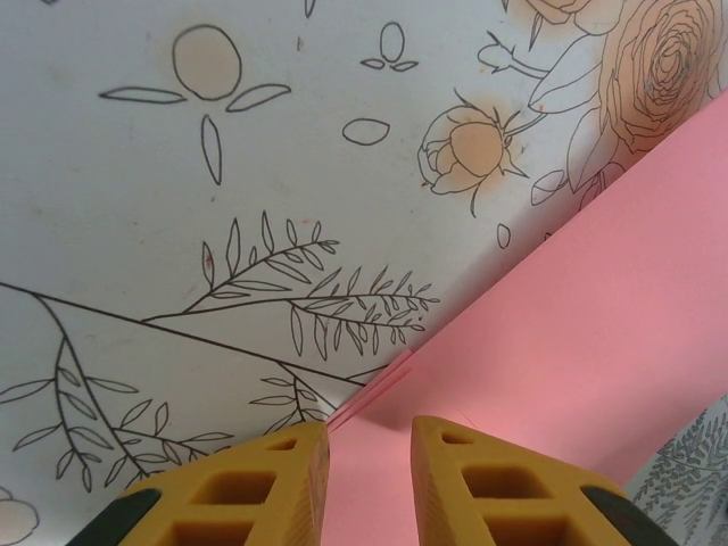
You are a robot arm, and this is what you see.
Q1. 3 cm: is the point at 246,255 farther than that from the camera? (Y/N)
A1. Y

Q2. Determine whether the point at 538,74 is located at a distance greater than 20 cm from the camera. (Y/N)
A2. N

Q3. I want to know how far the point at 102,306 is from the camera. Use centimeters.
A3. 6.5 cm

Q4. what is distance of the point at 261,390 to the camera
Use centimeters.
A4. 8.3 cm

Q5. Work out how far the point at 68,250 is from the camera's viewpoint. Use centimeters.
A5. 6.1 cm

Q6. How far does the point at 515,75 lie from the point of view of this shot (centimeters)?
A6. 8.2 cm

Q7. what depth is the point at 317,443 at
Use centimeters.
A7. 8.3 cm

